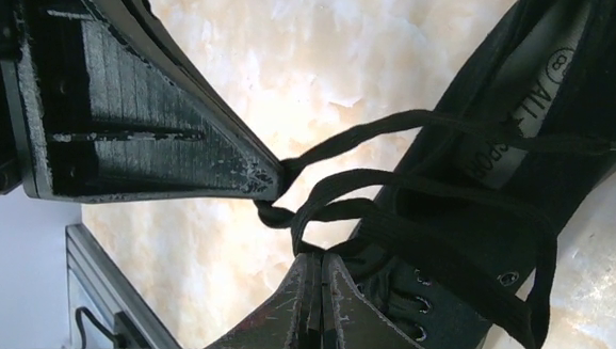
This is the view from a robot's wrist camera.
**Question:** Depth to the spot at pixel x=107, y=253, please. Answer in cm.
**Answer:** 61.8

**Question:** Tell me the distance from the viewpoint to the spot at pixel x=52, y=168. Answer in cm.
**Answer:** 15.9

**Question:** What's the depth to the spot at pixel x=358, y=64, in cm?
**Answer:** 25.8

